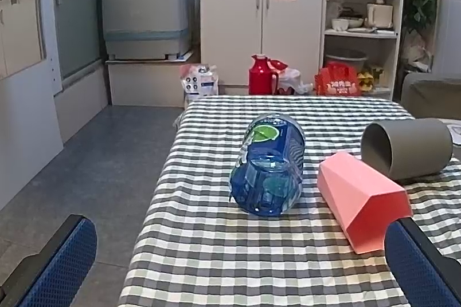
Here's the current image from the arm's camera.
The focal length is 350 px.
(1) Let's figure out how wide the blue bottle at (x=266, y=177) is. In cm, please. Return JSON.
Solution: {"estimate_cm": 6.3}
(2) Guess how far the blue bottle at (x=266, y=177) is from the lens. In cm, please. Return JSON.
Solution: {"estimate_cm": 31.4}
